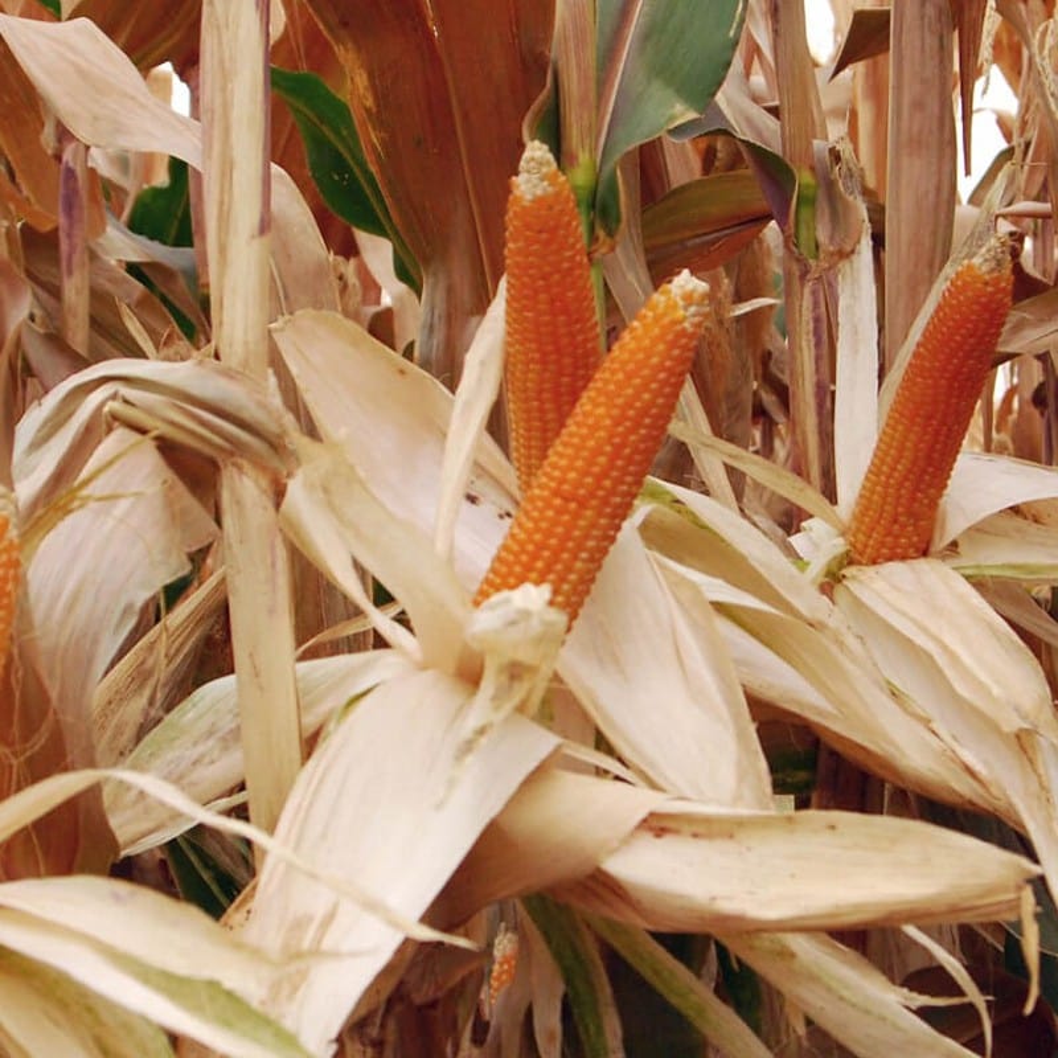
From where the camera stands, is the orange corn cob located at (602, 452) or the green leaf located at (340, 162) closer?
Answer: Going with the orange corn cob.
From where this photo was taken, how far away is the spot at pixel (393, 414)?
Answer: Looks like 908 mm.
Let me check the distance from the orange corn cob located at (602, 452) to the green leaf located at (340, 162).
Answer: It's about 540 mm.
